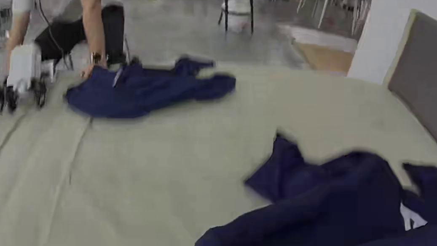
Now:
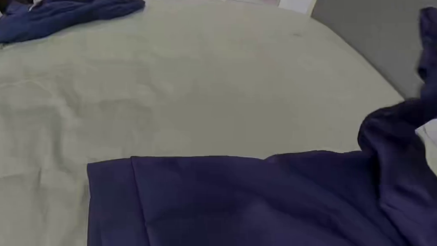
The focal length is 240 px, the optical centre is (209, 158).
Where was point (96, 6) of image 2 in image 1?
[188, 88]
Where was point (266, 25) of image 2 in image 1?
[351, 112]
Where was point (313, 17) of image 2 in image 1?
[389, 90]
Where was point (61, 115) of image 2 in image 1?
[178, 243]
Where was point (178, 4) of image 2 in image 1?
[265, 77]
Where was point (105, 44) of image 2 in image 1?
[206, 145]
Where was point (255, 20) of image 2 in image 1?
[341, 104]
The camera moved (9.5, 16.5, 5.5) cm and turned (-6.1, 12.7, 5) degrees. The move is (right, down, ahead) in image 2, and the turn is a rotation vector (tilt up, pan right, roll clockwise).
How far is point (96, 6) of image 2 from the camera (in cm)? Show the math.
Same point in image 1: (188, 88)
Lens distortion: too large to triangulate
Estimated depth ≈ 51.9 cm
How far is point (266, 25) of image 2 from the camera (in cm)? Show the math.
Same point in image 1: (351, 112)
Lens distortion: too large to triangulate
Estimated depth ≈ 65.7 cm
